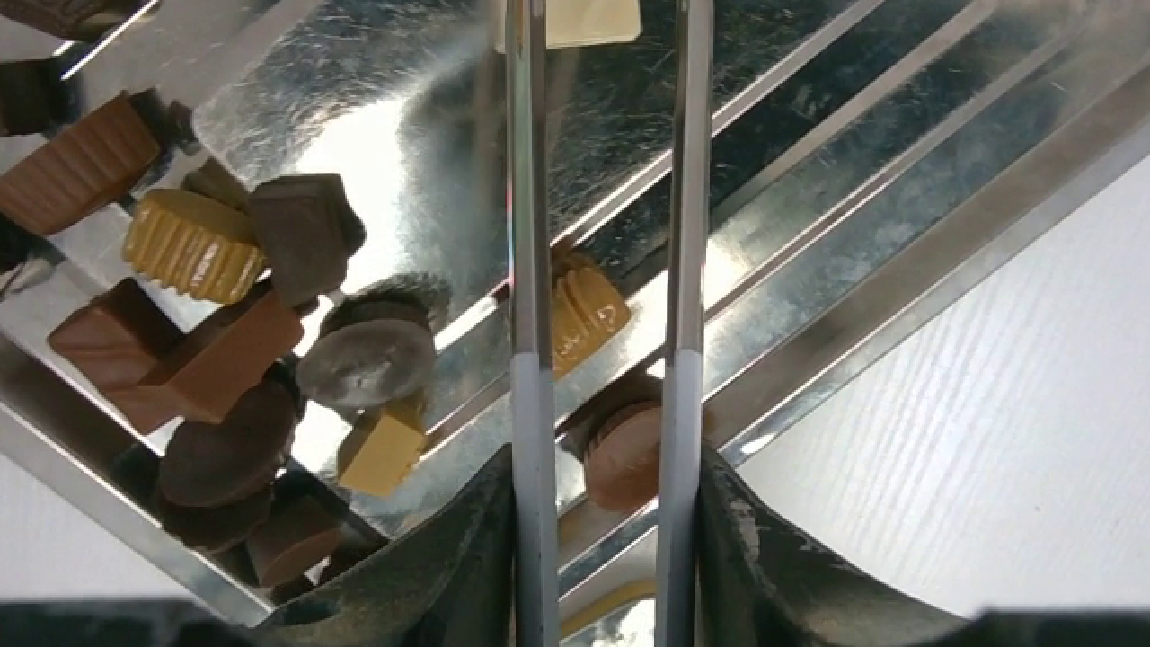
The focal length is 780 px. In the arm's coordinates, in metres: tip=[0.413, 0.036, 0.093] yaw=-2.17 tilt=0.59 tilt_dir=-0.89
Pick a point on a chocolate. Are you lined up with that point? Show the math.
Chocolate: pixel (88, 166)
Where the gripper would land: (567, 358)
Gap right in the image: about -0.103 m
Gap up in the image: about 0.053 m
Image right, in the arm's axes = (cos(yaw), sin(yaw)) = (cos(-2.17), sin(-2.17)) = (-0.564, -0.826)
Image up, in the arm's axes = (-sin(yaw), cos(yaw)) = (0.826, -0.564)
Move = gap right * image right + gap up * image up = -0.103 * (-0.564, -0.826) + 0.053 * (0.826, -0.564) = (0.102, 0.055) m
Target = tip + move = (0.413, 0.036) + (0.102, 0.055) = (0.515, 0.091) m
Length of the move = sqrt(0.102^2 + 0.055^2) = 0.116 m
Lined up (within 0.02 m)? 0.116 >= 0.02, so no
